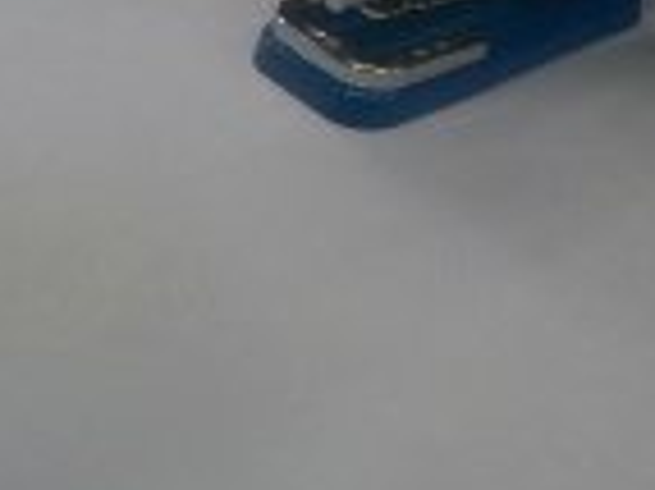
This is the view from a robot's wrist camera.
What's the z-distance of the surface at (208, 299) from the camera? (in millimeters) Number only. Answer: 223
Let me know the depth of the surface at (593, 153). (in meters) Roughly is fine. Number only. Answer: 0.29
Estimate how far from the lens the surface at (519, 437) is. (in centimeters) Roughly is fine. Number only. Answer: 20
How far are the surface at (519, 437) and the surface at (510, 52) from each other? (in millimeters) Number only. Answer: 148
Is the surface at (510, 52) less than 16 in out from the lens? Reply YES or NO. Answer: YES
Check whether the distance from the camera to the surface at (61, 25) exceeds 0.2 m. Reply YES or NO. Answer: YES
